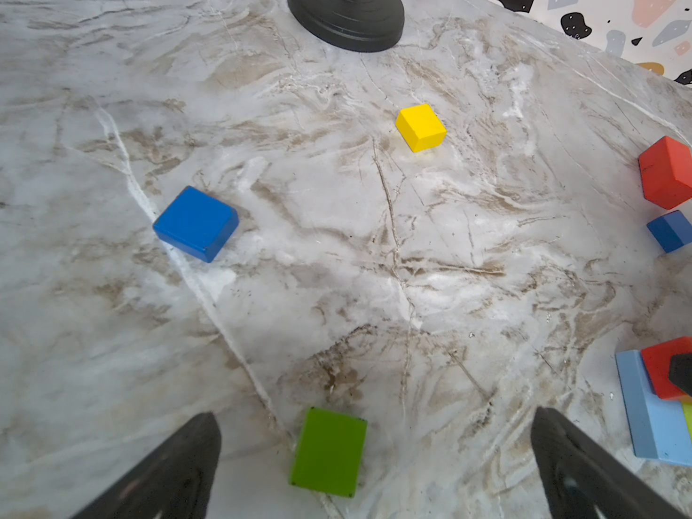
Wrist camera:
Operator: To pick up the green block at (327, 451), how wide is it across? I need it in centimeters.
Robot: 3.0 cm
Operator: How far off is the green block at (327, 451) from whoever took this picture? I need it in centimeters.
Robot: 14.3 cm
